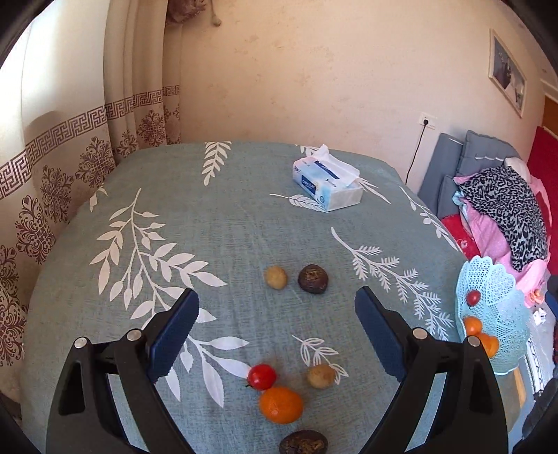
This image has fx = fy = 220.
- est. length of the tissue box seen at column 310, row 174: 14.7 cm
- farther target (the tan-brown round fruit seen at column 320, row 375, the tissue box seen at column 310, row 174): the tissue box
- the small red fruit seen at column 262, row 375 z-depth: 16.4 cm
